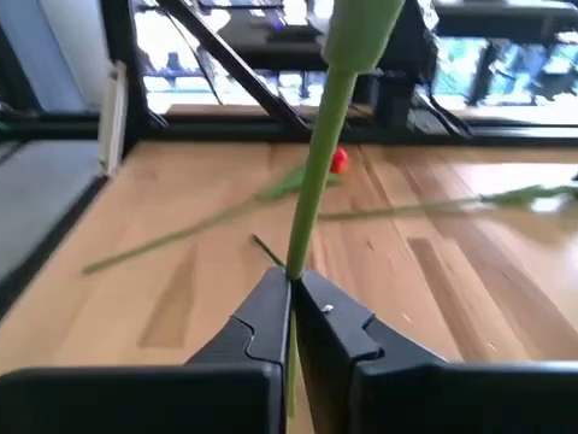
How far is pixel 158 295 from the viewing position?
29.0cm

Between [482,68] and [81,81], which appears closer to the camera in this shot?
[482,68]

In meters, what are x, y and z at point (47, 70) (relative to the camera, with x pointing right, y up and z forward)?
(-1.754, 1.064, 2.700)

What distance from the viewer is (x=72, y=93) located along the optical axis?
3.013 metres

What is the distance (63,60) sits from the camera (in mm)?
2884

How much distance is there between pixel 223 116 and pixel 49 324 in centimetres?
40.0

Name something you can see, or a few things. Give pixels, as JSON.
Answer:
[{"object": "red flower", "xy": [338, 159]}]

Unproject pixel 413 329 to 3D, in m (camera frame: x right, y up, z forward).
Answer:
(0.086, -0.078, 0.278)

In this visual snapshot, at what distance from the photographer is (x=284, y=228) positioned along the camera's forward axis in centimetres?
37.7

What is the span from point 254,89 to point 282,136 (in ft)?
0.253

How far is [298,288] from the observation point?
93 mm

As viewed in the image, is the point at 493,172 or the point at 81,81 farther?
the point at 81,81

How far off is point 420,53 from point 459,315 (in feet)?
1.094

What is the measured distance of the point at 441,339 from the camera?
271 mm

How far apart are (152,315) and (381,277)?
0.591ft

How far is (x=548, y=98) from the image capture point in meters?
2.987

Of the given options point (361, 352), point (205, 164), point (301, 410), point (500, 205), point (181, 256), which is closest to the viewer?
point (361, 352)

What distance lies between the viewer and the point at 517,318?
292 millimetres
